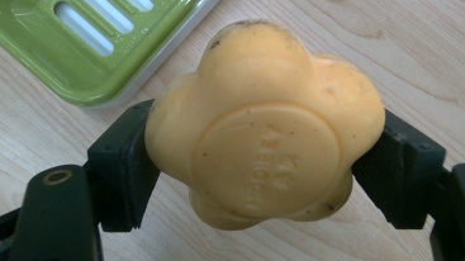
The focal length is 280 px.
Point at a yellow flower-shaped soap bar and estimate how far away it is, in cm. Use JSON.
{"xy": [265, 123], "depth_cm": 5.8}
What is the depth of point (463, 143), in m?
0.177
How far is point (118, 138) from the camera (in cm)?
6.8
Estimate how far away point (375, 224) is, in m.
0.174
